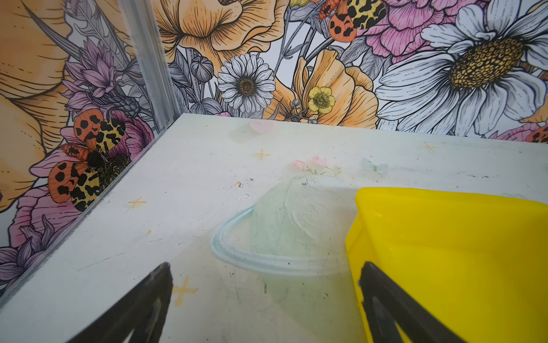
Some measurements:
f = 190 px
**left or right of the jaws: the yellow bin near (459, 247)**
right

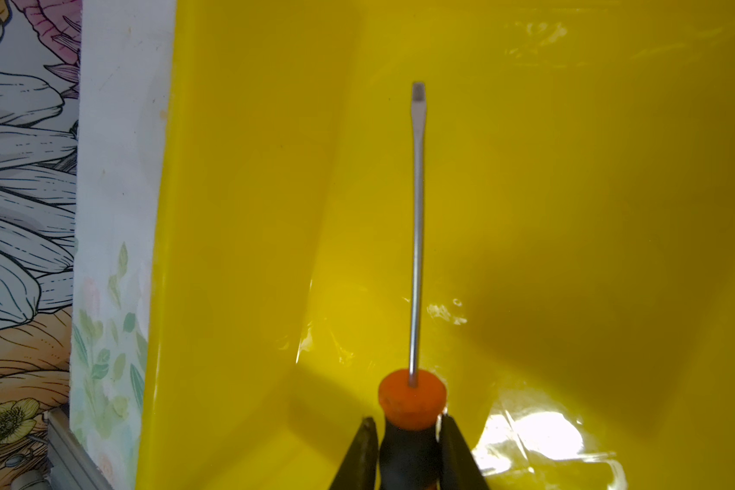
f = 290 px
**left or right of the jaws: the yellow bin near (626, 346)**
right

